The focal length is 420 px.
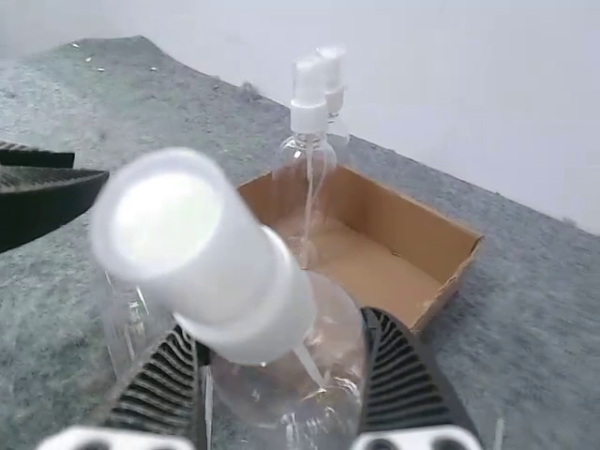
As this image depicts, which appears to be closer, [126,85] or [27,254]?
[27,254]

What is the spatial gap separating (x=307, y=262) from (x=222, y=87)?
0.364 meters

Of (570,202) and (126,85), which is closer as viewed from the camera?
(570,202)

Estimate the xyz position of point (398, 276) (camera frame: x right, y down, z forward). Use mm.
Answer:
(71, 40, 333)

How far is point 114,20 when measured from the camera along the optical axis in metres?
0.697

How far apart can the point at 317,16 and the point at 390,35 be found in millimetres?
93

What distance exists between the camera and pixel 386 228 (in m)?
0.343

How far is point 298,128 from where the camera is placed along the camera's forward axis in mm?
276

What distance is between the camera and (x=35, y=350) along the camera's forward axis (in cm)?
24.6

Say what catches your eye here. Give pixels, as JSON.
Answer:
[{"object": "bottle", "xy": [216, 254]}]

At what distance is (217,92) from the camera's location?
58.0 centimetres

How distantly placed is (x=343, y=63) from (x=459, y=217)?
8.85 inches

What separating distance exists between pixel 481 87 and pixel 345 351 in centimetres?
38.3

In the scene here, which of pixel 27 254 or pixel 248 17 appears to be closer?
pixel 27 254

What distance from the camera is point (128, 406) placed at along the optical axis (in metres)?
0.083

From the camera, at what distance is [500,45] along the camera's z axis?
1.268 feet

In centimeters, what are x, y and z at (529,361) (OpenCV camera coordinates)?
(14.7, 9.1, 28.4)

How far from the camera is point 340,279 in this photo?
32.3cm
